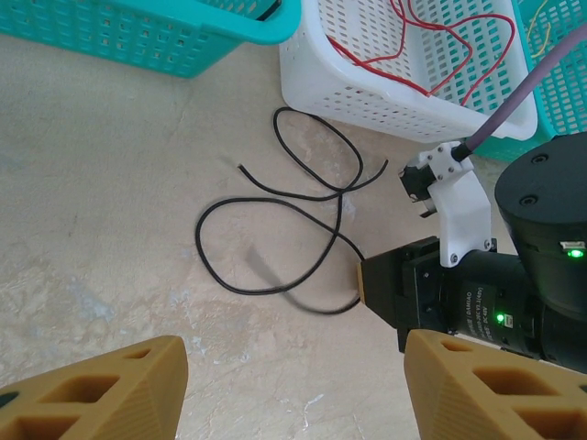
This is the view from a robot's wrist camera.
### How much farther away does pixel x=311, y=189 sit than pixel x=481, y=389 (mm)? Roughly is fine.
259 mm

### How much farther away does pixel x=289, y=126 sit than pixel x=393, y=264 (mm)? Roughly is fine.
75 mm

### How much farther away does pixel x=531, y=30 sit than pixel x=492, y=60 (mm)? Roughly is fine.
215 mm

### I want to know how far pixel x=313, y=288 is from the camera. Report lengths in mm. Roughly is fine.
297 mm

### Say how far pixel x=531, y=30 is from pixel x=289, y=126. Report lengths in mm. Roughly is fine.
532 mm

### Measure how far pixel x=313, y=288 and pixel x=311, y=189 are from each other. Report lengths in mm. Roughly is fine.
88 mm

